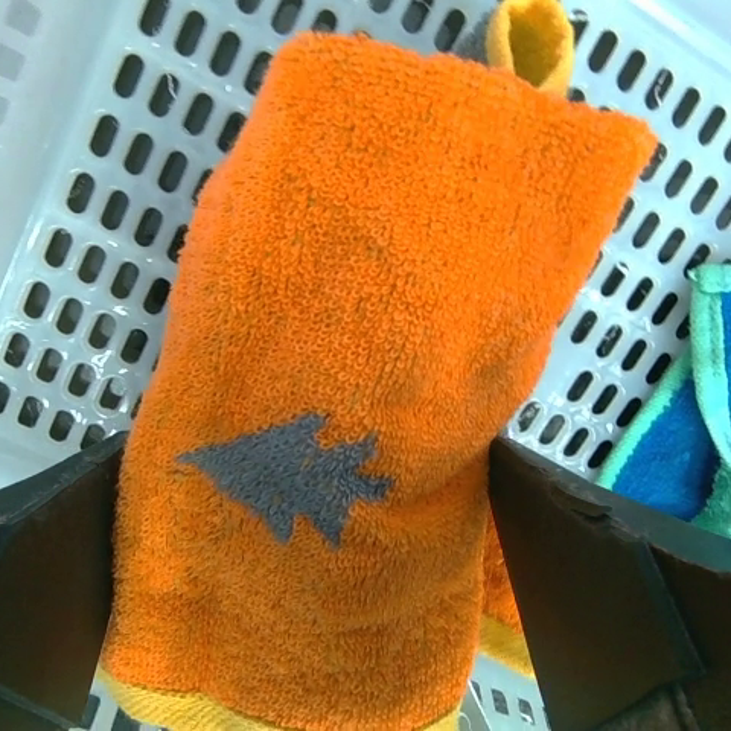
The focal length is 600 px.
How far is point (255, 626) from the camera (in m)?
0.117
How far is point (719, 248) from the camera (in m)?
0.168
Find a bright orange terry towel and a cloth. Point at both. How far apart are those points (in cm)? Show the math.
Bright orange terry towel: pixel (405, 213), depth ≈ 10.4 cm
Cloth: pixel (704, 456), depth ≈ 17.6 cm
Offset in the image plane ≈ 11.3 cm
Depth offset = 17.6 − 10.4 = 7.2 cm
Distance = √(offset in the image plane² + depth offset²) = √(11.3² + 7.2²) = 13.4 cm
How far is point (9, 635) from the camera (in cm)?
8.5
